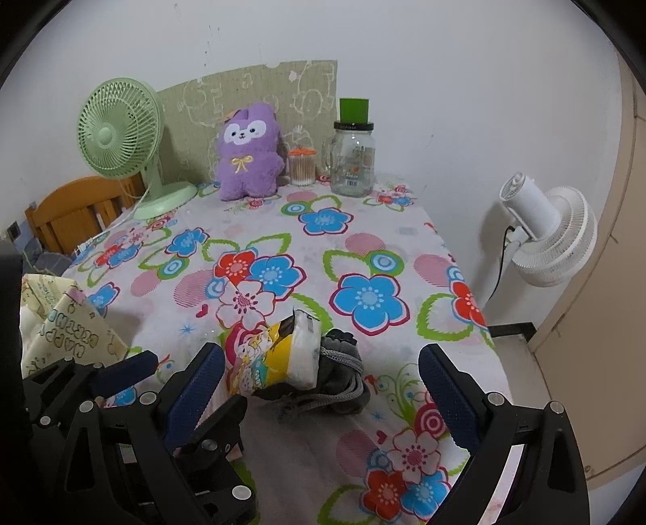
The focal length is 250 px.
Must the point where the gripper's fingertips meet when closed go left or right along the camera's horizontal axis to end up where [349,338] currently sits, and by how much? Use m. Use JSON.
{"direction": "right", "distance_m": 0.021}

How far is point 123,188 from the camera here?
0.519 m

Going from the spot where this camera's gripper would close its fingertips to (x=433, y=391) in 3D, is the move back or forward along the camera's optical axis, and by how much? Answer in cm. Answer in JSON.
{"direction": "back", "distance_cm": 3.7}

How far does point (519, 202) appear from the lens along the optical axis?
40.0cm

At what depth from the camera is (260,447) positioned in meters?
0.142

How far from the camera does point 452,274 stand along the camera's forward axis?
0.279m

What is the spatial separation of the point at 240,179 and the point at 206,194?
0.432ft

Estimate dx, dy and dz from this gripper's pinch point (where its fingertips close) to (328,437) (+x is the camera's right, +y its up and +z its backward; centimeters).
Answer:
(0.4, -7.6, -2.0)

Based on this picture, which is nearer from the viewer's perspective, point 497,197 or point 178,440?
point 178,440

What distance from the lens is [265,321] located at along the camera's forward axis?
0.751 feet

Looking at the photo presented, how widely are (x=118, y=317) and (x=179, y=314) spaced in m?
0.097

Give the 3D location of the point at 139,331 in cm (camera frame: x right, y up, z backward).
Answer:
(-20.0, -6.0, -21.7)

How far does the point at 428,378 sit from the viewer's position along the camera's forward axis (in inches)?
3.86

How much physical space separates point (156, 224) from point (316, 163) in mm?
361

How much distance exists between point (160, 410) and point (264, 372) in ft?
0.259

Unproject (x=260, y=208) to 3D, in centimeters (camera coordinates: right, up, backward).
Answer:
(-10.7, 12.1, -42.1)

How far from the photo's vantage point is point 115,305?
24.4cm

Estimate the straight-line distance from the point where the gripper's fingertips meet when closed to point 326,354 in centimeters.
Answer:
3.8

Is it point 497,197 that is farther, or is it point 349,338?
point 497,197

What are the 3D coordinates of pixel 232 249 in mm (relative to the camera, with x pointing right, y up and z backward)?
(-122, 38, -327)

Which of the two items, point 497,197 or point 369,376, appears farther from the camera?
point 497,197

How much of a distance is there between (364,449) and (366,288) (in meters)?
0.165

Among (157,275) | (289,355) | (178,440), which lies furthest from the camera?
(157,275)

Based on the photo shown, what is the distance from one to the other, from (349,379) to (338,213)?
0.298 meters

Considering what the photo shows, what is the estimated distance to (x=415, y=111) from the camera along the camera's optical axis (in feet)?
1.464

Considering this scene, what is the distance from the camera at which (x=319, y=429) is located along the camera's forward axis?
6.08 inches

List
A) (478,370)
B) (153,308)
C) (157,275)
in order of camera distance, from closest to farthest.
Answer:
(478,370) < (153,308) < (157,275)
